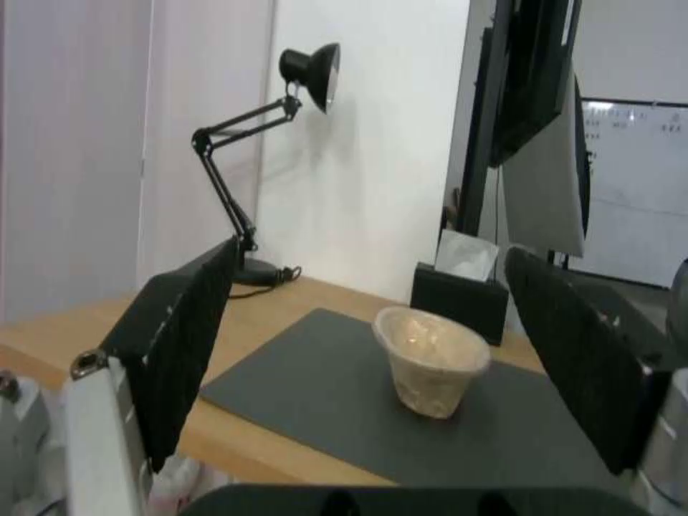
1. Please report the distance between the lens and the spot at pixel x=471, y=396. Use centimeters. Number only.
49.4
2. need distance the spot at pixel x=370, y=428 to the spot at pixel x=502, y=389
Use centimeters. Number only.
25.9
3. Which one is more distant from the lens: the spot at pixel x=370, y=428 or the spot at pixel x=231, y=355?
spot at pixel x=231, y=355
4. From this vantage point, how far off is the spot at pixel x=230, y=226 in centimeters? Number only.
102.7
